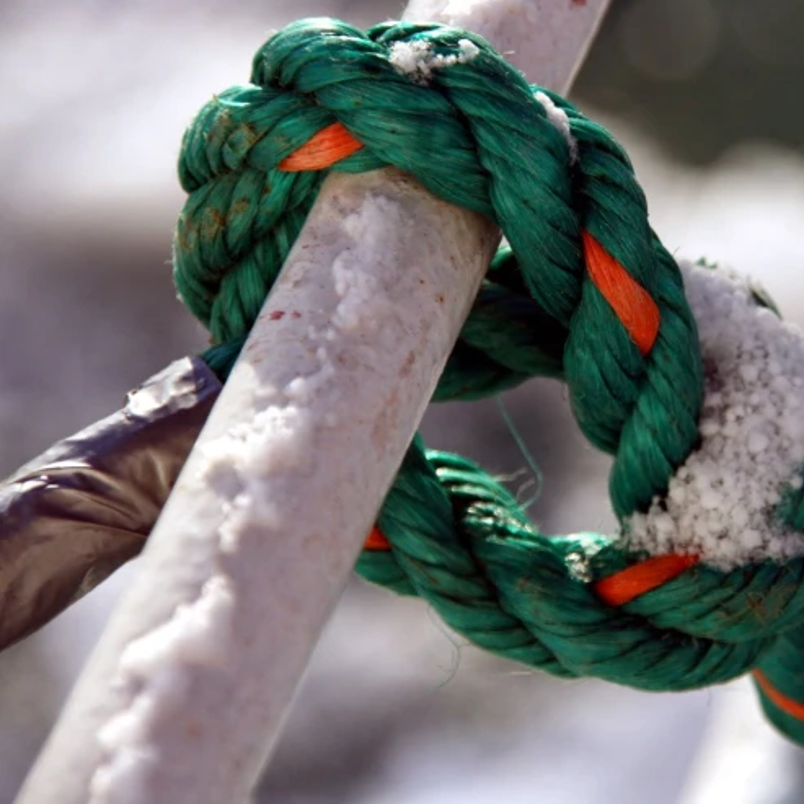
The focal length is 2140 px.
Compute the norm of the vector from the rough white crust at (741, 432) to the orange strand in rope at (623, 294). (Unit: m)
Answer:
0.034 metres.
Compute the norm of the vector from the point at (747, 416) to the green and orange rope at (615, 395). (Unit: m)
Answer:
0.024 metres.
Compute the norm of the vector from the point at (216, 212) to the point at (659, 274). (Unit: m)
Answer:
0.074 metres.
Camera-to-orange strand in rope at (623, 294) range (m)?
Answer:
0.347 metres.
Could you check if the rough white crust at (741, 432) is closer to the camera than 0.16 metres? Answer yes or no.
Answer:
No.
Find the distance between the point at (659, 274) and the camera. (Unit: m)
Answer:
0.356 metres.
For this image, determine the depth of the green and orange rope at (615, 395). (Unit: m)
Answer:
0.356 metres.
